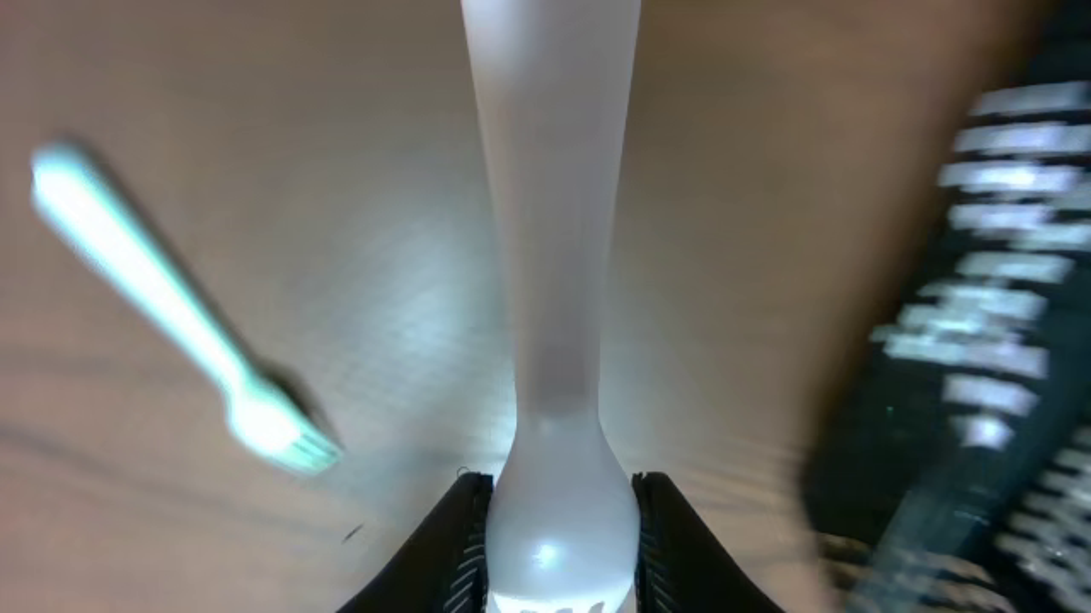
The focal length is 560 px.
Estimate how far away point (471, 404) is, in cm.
24.9
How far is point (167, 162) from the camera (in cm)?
20.6
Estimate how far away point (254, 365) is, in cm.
23.9
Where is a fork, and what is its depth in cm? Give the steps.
Pixel: (80, 205)
Edge pixels: (36, 154), (316, 473)
Size in pixels = sqrt((316 - 36)**2 + (473 - 154)**2) = 424 px
Actual size ~ 16.7 cm
Depth = focal length * actual size / size in pixels = 560 * 16.7 / 424 = 22.1 cm
